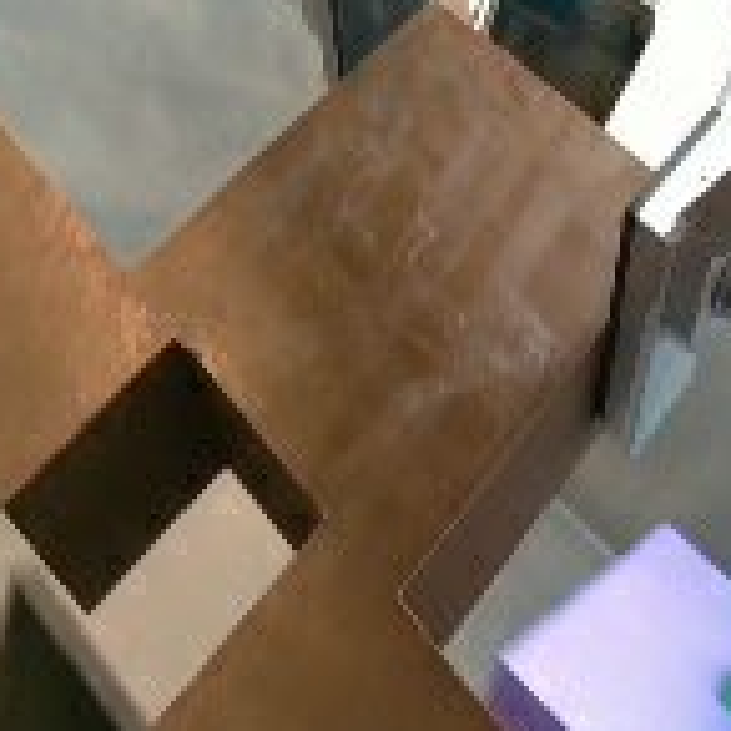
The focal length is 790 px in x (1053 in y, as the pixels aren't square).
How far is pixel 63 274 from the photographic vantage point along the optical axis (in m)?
0.12

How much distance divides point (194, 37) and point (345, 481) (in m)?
0.43

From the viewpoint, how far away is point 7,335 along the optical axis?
0.12 m

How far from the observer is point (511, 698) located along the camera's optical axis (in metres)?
0.26

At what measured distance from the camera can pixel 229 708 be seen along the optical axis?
0.302ft

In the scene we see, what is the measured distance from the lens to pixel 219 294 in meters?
0.12

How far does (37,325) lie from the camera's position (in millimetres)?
121

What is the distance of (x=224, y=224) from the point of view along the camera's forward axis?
5.03 inches

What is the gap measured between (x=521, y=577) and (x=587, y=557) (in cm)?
8.5

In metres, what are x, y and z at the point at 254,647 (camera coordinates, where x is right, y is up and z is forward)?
(-0.013, -0.026, 0.095)

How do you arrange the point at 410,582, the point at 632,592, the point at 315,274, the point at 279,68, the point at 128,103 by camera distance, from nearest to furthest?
1. the point at 410,582
2. the point at 315,274
3. the point at 632,592
4. the point at 128,103
5. the point at 279,68

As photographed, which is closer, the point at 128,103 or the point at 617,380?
the point at 617,380

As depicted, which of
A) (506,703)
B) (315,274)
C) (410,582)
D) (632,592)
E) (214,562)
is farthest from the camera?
(632,592)

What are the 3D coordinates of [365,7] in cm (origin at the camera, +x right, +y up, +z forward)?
(0.0, 4.7, 14.3)

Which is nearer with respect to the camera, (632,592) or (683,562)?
(632,592)

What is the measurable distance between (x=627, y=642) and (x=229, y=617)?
0.531 feet

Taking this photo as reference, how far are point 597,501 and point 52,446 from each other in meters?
0.48

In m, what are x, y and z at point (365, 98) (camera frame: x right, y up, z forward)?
(0.000, 0.034, 0.138)

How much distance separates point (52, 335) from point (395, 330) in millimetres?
50

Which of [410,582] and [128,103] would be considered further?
[128,103]

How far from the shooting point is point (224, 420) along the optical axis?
12.2 cm

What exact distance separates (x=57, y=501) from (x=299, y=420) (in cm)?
3.6

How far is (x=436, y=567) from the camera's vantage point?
10.4 centimetres
